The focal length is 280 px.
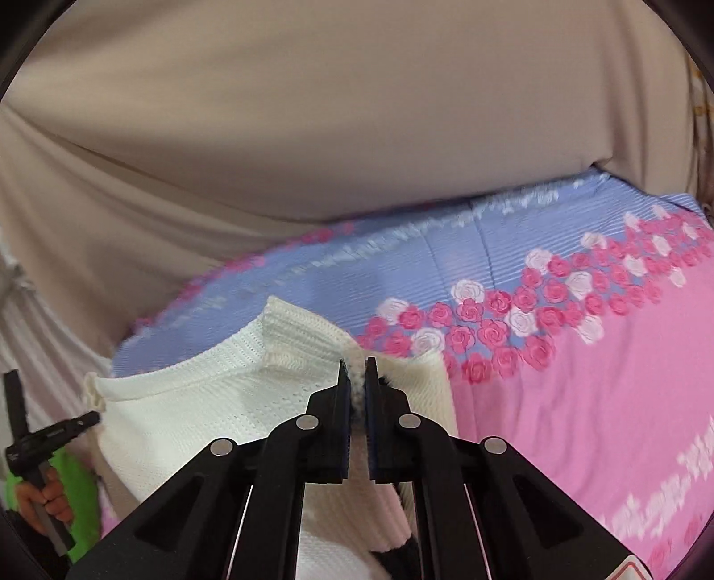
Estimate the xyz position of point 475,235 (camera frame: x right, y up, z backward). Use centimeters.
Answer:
(15.9, 8.9, -34.7)

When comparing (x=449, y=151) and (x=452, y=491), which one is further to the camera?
(x=449, y=151)

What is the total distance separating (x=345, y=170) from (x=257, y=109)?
0.142 m

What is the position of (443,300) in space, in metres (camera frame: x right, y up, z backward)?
(0.099, 0.001, -0.312)

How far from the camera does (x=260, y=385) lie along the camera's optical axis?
0.174m

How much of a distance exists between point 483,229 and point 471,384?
217mm

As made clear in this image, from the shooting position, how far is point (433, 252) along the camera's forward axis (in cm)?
35.8

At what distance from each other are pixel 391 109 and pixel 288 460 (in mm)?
327

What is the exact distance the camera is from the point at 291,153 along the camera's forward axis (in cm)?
31.2

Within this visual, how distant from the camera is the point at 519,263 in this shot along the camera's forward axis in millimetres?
297

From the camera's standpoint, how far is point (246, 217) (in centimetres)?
46.7

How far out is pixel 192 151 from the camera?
30.2 cm

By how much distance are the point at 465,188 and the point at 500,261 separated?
132mm

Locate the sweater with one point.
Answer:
[201, 402]

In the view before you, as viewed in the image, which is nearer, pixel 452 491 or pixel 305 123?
pixel 452 491

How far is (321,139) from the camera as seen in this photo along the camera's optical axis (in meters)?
0.295

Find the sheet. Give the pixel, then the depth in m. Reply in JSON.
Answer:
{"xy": [580, 402], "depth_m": 0.180}

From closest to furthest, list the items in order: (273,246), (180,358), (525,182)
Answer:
(525,182) < (180,358) < (273,246)

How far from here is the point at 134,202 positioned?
36.9cm
